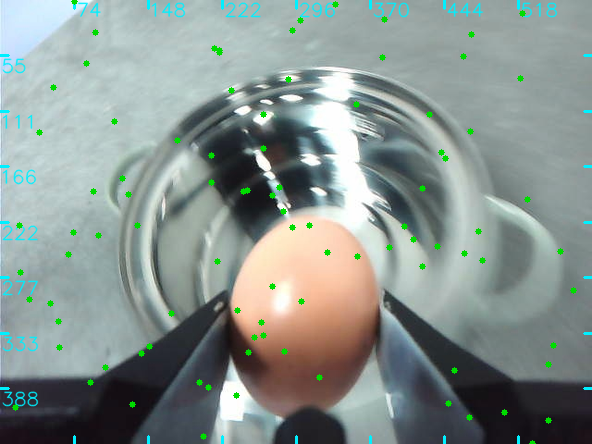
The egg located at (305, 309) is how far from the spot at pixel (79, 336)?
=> 0.379 meters
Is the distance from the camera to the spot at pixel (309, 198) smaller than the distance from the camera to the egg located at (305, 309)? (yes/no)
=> no
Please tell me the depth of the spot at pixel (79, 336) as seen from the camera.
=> 0.401 meters
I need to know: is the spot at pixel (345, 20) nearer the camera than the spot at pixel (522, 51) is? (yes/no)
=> no
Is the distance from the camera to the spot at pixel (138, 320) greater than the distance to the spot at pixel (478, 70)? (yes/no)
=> no
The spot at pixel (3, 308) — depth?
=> 0.433 meters
